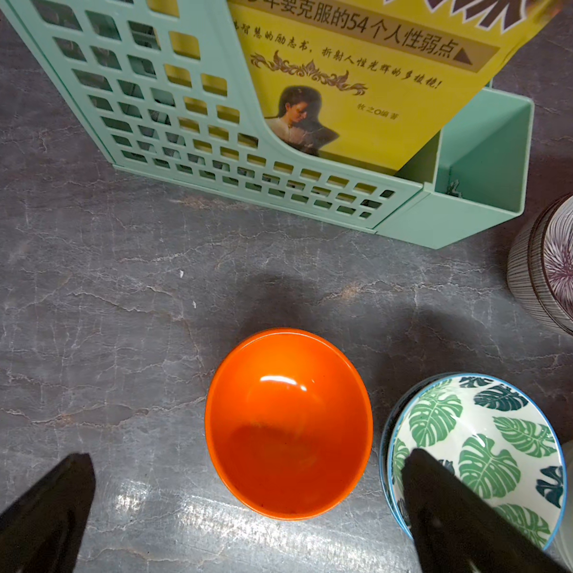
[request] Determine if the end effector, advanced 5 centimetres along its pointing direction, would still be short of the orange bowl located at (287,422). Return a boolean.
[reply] True
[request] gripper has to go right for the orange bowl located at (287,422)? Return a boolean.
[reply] True
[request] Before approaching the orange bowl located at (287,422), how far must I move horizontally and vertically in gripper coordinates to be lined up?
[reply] Right: 3.2 centimetres, then down: 11.8 centimetres
